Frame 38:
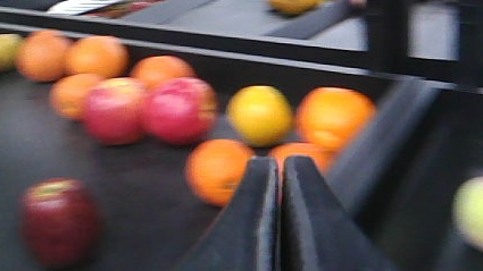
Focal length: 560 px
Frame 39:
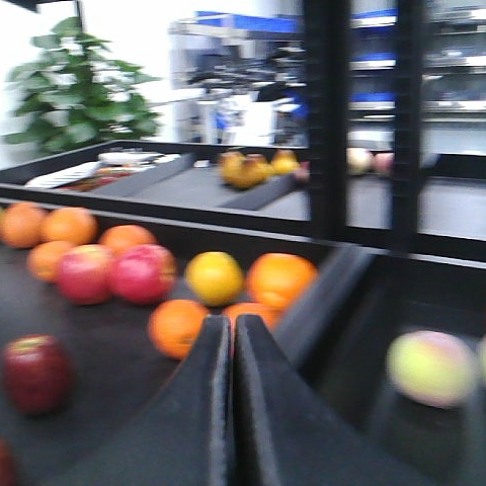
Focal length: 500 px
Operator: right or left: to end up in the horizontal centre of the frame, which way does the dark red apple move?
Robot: right
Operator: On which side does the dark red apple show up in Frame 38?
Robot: left
